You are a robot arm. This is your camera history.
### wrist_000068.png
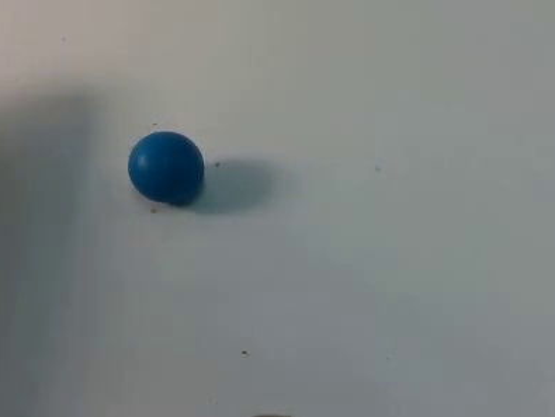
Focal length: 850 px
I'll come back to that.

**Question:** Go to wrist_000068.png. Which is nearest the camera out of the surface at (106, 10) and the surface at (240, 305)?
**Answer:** surface at (240, 305)

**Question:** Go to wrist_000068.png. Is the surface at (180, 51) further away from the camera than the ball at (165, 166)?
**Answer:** Yep

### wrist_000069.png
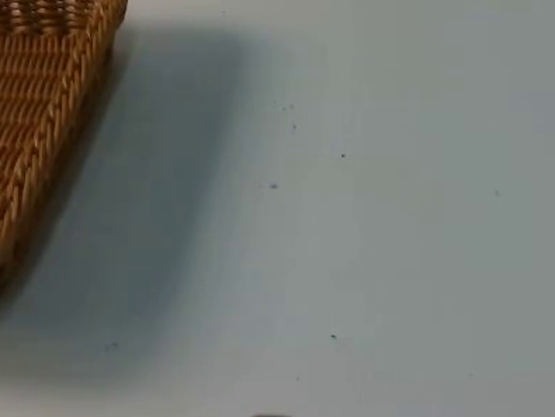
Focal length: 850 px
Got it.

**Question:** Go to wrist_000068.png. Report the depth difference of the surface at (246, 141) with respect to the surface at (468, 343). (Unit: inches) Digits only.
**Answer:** 4.8

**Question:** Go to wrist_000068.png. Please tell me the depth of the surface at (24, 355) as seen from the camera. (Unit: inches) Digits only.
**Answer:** 18.4

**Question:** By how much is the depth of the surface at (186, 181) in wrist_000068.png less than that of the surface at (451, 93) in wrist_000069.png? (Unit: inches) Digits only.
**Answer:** 3.0

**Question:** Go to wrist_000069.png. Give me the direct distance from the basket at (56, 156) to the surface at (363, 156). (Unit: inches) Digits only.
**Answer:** 7.2

